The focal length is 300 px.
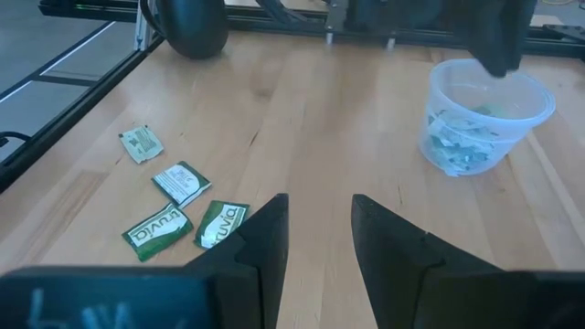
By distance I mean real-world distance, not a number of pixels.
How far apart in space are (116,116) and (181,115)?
0.278 ft

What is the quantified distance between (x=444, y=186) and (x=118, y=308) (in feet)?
1.055

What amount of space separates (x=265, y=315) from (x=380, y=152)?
0.973 feet

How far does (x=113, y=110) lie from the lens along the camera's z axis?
392 millimetres

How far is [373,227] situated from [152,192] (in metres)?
0.268

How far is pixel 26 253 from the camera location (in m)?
0.251

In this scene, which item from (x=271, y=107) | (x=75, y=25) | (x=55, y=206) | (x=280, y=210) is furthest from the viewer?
(x=75, y=25)

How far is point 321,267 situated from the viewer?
244mm

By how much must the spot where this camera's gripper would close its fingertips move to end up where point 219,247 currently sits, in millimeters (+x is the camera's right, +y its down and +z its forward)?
(-27, 1, -42)

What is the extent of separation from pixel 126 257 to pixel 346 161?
0.230 meters

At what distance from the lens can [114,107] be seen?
396 mm

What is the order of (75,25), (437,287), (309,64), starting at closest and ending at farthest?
(437,287) → (309,64) → (75,25)

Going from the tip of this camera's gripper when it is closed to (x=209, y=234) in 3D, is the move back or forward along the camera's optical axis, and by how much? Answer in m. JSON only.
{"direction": "forward", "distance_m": 0.151}

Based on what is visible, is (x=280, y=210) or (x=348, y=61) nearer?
(x=280, y=210)

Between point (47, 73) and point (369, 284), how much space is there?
100.94 inches

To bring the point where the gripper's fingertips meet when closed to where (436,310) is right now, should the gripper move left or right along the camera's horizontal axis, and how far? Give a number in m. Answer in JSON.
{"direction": "right", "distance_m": 0.017}

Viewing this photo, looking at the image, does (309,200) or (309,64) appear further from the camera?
(309,64)

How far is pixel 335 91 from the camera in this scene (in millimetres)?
423

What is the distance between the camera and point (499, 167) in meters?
0.322

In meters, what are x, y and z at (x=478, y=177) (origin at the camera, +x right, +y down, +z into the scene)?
(0.198, 0.016, 0.312)

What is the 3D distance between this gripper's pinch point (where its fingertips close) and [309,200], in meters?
0.183

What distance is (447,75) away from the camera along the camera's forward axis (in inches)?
12.19

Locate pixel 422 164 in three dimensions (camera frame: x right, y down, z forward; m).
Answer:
(0.144, 0.002, 0.324)

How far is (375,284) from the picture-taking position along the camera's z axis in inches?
3.36

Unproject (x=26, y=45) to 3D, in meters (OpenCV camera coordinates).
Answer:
(-2.003, -0.893, 2.241)

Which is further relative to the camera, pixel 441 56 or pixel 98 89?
pixel 441 56

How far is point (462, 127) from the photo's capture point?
0.879 feet
